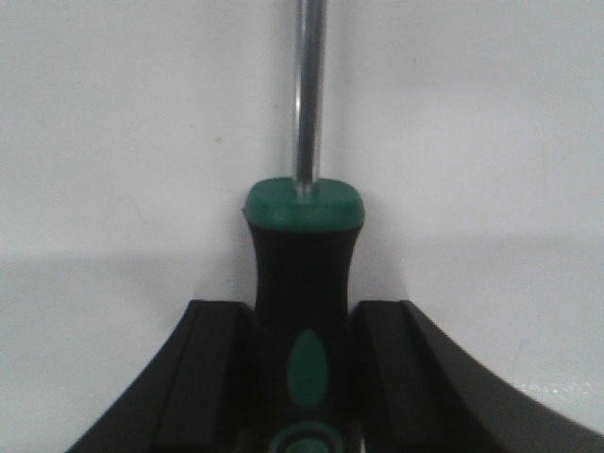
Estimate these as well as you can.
Comparing how far pixel (587,28) and pixel (134,338) are from the camera, the farther is pixel (134,338).
The z-distance from the camera to pixel (55,163) is 10.6 centimetres.
From the viewpoint of this photo, pixel (286,169) is 10.8 centimetres away.
Relative to the camera, pixel (249,390) sits at a depth of 8.1 centimetres.
Along the camera's viewing axis, pixel (578,222) is 11.6 centimetres out.
The direct distance between pixel (587,28) and pixel (516,355) works out to 8.4 centimetres.
